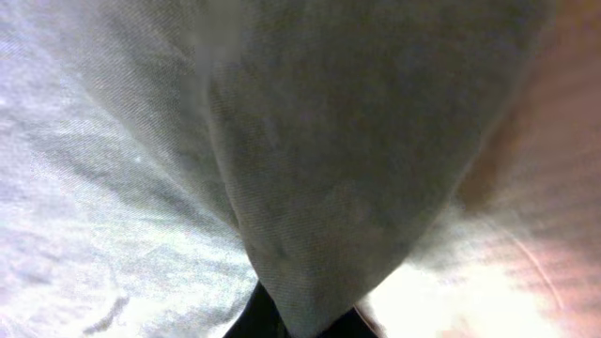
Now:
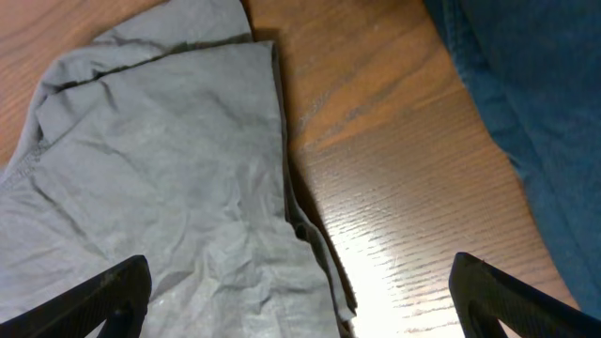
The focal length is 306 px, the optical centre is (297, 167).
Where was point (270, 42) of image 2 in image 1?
out of view
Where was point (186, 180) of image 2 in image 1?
out of view
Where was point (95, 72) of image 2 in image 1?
out of view
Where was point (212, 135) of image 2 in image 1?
out of view
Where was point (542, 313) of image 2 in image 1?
on the gripper
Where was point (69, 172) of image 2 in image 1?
out of view
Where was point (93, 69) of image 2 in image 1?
out of view
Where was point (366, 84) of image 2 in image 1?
out of view
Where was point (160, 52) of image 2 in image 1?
out of view
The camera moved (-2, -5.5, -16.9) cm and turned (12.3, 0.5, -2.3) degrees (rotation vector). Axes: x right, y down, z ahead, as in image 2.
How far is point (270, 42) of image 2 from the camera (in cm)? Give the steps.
In image 1: out of view, so can't triangulate
Depth by eye ~ 22.1 cm
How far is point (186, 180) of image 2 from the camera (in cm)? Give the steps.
In image 1: out of view, so can't triangulate
Depth by eye ~ 26.6 cm
